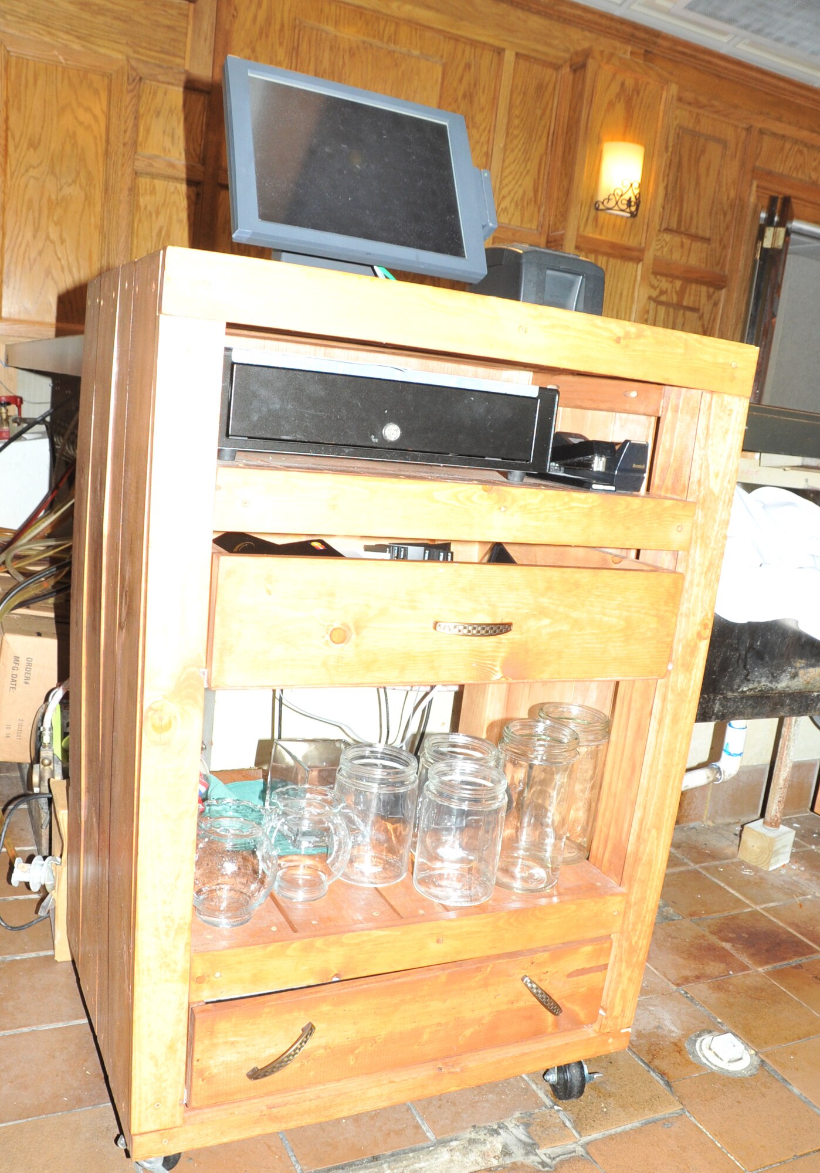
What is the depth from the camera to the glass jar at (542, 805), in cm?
126.6
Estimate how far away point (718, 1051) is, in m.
1.287
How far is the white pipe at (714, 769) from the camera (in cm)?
179.5
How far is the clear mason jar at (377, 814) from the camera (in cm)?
117.9
